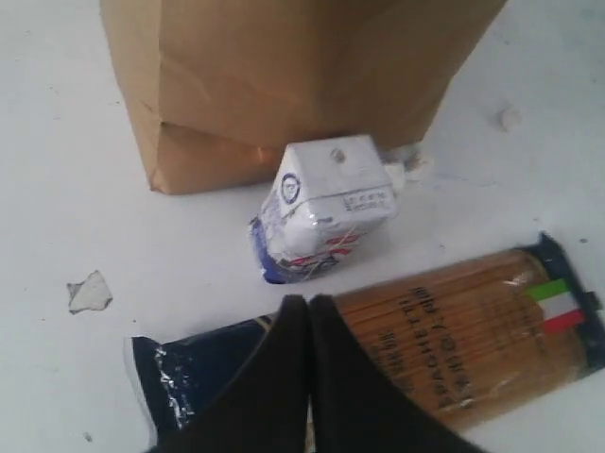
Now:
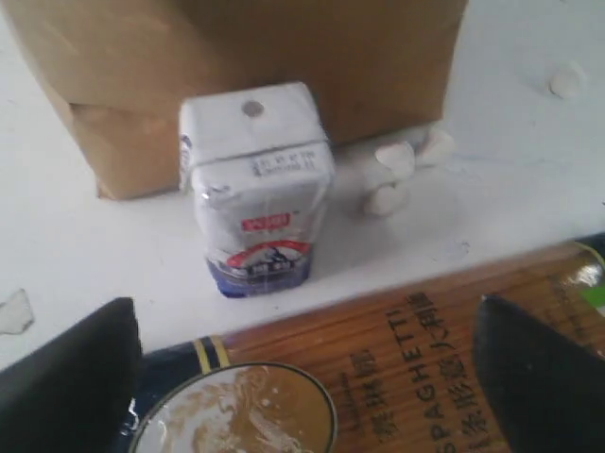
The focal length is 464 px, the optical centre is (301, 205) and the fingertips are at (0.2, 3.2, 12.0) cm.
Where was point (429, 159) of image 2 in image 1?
[416, 176]
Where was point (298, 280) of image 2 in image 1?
[328, 273]
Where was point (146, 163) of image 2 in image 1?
[211, 172]
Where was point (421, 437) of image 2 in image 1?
[430, 392]
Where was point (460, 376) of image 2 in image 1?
[452, 349]
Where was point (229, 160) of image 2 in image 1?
[329, 197]
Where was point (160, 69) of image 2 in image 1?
[270, 119]
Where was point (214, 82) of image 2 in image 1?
[307, 131]
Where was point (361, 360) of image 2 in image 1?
[385, 337]
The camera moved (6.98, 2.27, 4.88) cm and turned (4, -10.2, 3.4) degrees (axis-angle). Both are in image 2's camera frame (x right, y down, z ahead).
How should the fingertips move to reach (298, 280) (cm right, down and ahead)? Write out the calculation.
Match in image 1: (328, 273)
Lens distortion: small
Without the rotation = (328, 273) rotated by (-4, 10.2, -3.4) degrees = (419, 305)
Disparity in x = 419 - 298 = 121 px
Pixels from centre = 419 - 301 = 118 px
Depth = (focal length * move right - pixels from centre * move ahead) / disparity = (464 * 6.98 - 118 * 4.88) / 121 = (3238.72 - 575.84) / 121 = 2662.88 / 121 = 22.0 cm
Right of the camera = (x - centre x) * depth / focal length = (298 - 301) * 22.0 / 464 = -0.1 cm
Down from the camera = (y - centre y) * depth / focal length = (280 - 205) * 22.0 / 464 = 3.6 cm
Offset = (right, down, depth) - fingertips = (-0.1, 3.6, 22.0) - (0.2, 3.2, 12.0) = (-0.3, 0.4, 10.0) cm
Between the fingers? no
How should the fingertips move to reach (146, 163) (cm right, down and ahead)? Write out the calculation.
Match in image 1: (211, 172)
Lens distortion: small
Without the rotation = (211, 172) rotated by (-4, 10.2, -3.4) degrees = (294, 208)
Disparity in x = 294 - 146 = 148 px
Pixels from centre = 294 - 301 = -7 px
Depth = (focal length * move right - pixels from centre * move ahead) / disparity = (464 * 6.98 - (-7) * 4.88) / 148 = (3238.72 - (-34.16)) / 148 = 3272.88 / 148 = 22.1 cm
Right of the camera = (x - centre x) * depth / focal length = (146 - 301) * 22.1 / 464 = -7.4 cm
Down from the camera = (y - centre y) * depth / focal length = (163 - 205) * 22.1 / 464 = -2.0 cm
Offset = (right, down, depth) - fingertips = (-7.4, -2.0, 22.1) - (0.2, 3.2, 12.0) = (-7.6, -5.2, 10.1) cm
Between the fingers? no
